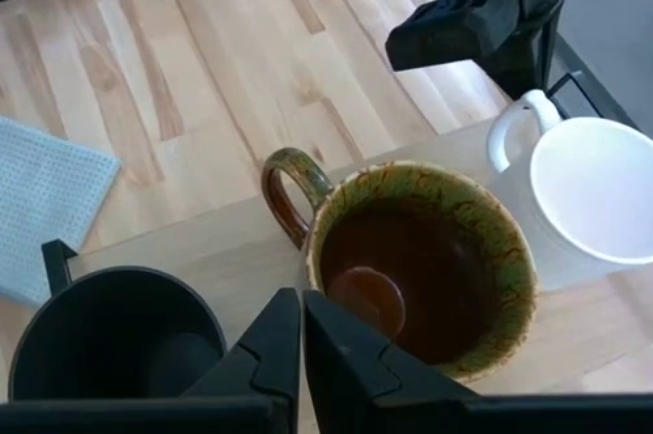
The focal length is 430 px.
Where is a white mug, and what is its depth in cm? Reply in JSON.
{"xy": [592, 194], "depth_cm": 22.9}
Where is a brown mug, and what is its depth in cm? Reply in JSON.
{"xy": [411, 243], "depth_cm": 23.1}
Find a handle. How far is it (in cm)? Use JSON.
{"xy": [289, 161], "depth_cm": 21.5}
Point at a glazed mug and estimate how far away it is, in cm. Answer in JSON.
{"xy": [394, 182], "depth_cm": 20.6}
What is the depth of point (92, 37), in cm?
54.2
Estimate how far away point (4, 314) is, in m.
0.423
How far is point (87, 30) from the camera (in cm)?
54.6
